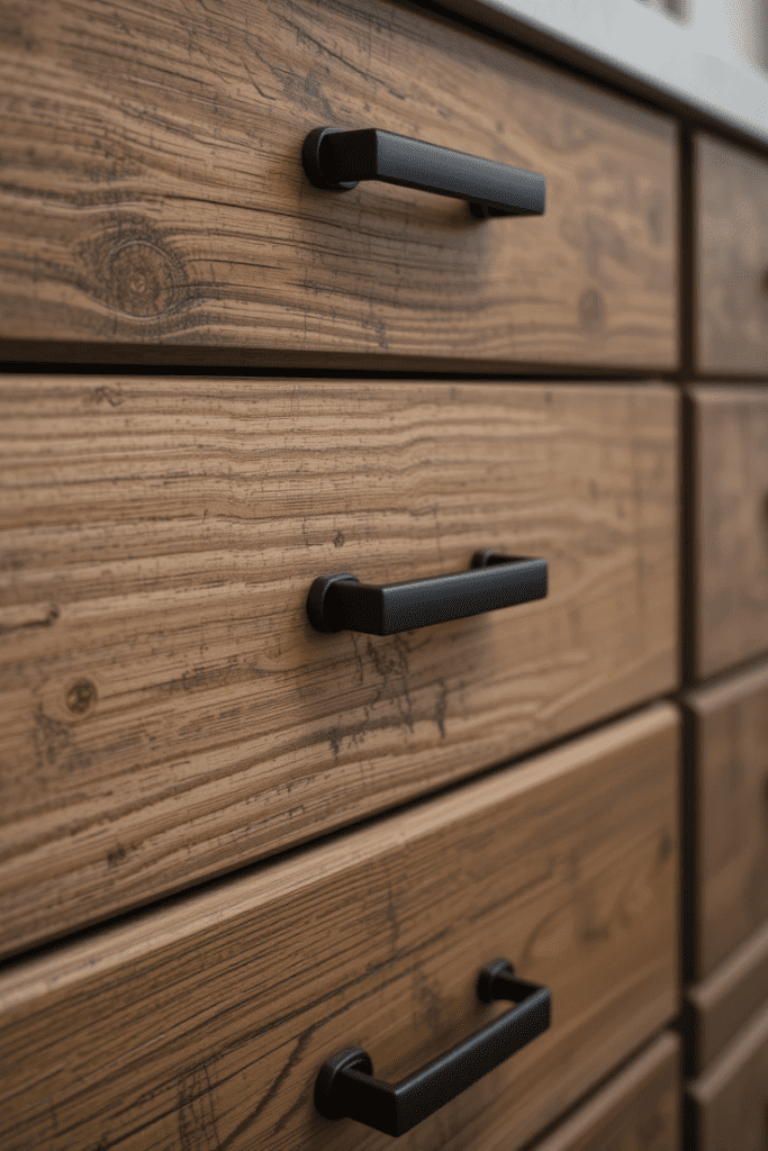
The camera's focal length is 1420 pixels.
the black hardware at (419, 170) range from camera (cm) = 61
